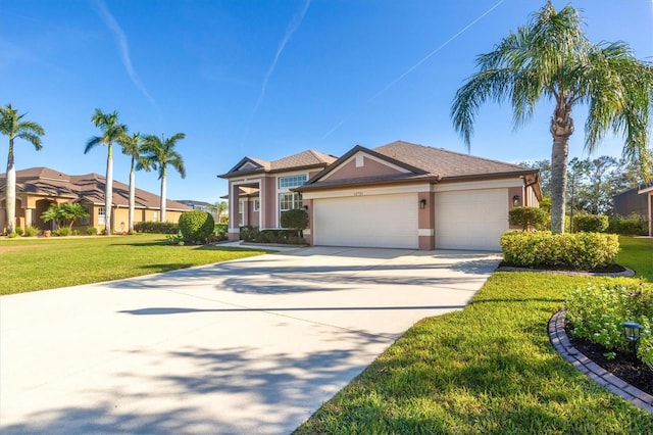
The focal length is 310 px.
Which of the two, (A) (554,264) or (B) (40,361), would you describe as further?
(A) (554,264)

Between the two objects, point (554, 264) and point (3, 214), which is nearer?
point (554, 264)

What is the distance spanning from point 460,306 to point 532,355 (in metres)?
1.92

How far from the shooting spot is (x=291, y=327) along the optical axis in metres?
4.20

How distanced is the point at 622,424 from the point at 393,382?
5.00 ft

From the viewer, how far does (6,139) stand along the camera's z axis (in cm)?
2566

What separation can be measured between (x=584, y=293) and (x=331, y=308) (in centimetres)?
341

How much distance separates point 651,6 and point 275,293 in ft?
33.9

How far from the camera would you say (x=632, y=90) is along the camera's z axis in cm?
754

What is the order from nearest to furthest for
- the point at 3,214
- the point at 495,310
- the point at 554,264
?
the point at 495,310, the point at 554,264, the point at 3,214

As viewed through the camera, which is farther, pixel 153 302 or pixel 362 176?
pixel 362 176

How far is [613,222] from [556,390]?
86.5 feet

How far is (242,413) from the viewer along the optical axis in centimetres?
236

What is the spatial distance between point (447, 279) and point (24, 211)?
38178 mm

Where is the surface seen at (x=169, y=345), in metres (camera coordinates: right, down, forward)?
(-1.83, 1.50, 3.63)

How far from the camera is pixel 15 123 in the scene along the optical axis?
25875 mm

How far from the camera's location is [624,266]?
27.7ft

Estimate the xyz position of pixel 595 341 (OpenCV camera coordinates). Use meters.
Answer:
(2.73, 1.26, 3.15)

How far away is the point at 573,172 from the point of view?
32.3 meters

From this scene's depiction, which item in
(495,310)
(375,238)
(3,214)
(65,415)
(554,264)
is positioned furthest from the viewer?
(3,214)

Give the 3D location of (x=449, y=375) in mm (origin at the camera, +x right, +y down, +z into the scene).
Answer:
(1082, 1387, 2729)

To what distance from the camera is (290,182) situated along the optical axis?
19.6 m

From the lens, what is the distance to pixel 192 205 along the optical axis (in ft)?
196
